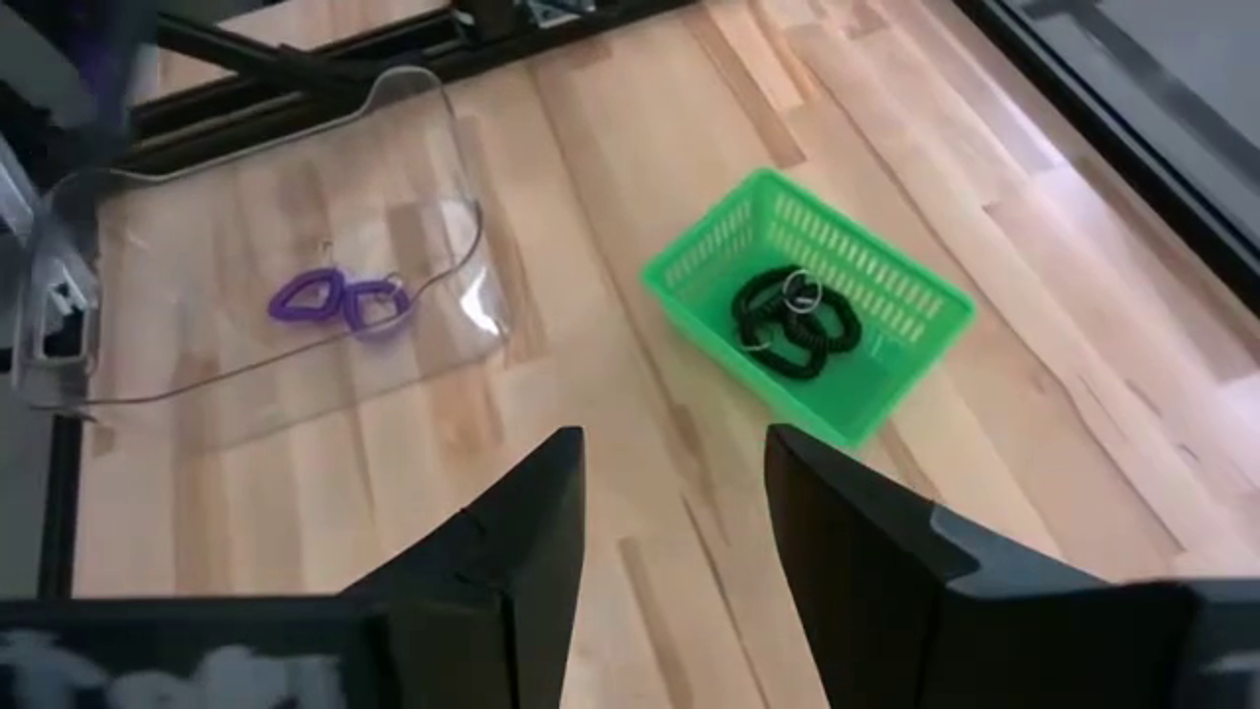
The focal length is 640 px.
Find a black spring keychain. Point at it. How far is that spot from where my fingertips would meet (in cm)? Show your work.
Where the fingertips would meet: at (688, 460), depth ≈ 10.9 cm
Black spring keychain: at (790, 308), depth ≈ 39.3 cm
Forward = object depth − fingertip depth = 39.3 − 10.9 = 28.4 cm
Right of the fingertips ≈ 9.0 cm
Down from the fingertips ≈ -4.5 cm
Total distance = √(forward² + right² + down²) = √(28.4² + 9.0² + (-4.5)²) = 30.1 cm
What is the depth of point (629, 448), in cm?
38.7
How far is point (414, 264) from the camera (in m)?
0.465
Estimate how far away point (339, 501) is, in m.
0.390
